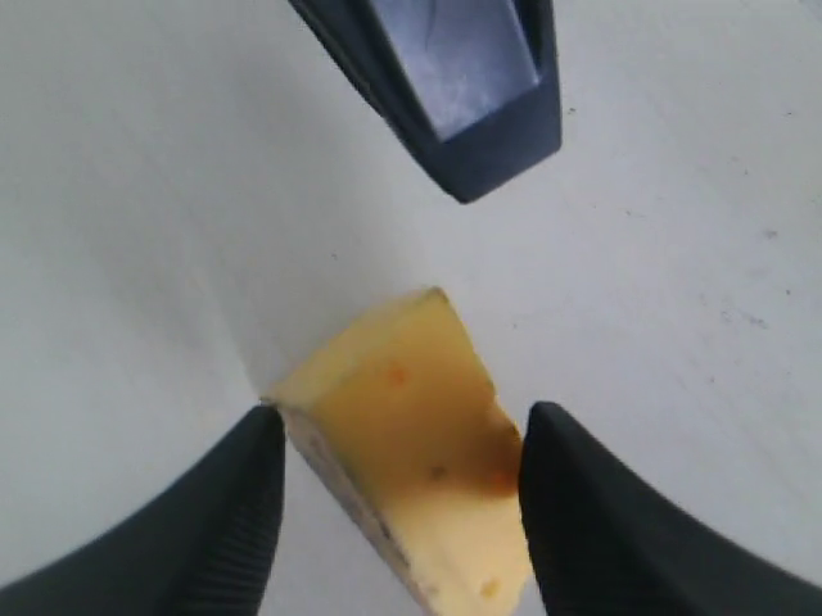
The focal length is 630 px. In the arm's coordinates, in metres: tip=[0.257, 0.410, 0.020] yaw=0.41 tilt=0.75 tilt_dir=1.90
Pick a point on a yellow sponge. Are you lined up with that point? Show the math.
Yellow sponge: pixel (405, 386)
Going straight down, the gripper lands at: (406, 448)
Offset right in the image ≈ -0.001 m
Offset up in the image ≈ 0.009 m
Image right, in the arm's axes = (cos(yaw), sin(yaw)) = (cos(0.41), sin(0.41)) = (0.917, 0.399)
Image up, in the arm's axes = (-sin(yaw), cos(yaw)) = (-0.399, 0.917)
Move = offset right × image right + offset up × image up = -0.001 × (0.917, 0.399) + 0.009 × (-0.399, 0.917) = (-0.005, 0.008) m
New position = tip + move = (0.257, 0.410) + (-0.005, 0.008) = (0.252, 0.418) m
Length of the move = √((-0.005)² + 0.008²) = 0.009 m
Lined up (within 0.02 m)? 0.009 < 0.02, so yes
